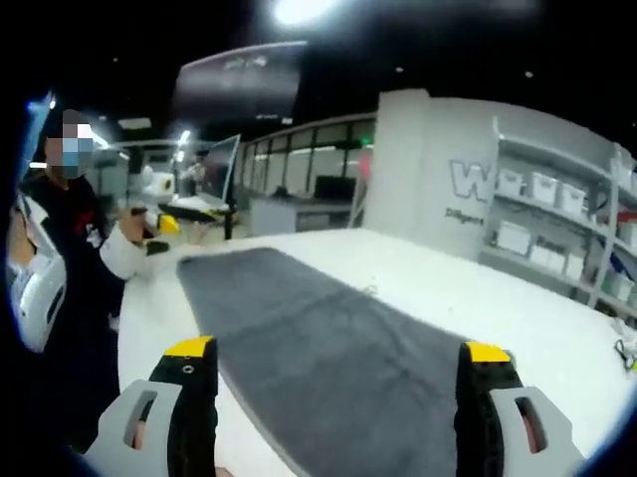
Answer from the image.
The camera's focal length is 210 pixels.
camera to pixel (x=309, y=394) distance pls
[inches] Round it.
I'd say 8 inches.
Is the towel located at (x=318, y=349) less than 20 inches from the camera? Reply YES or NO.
YES.
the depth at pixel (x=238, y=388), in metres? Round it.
It's roughly 0.19 metres from the lens.
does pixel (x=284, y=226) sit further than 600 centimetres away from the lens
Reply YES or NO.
NO.
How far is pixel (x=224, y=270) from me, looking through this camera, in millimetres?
472 millimetres, roughly.
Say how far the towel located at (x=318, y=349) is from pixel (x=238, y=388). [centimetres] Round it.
About 13 centimetres, straight-line.
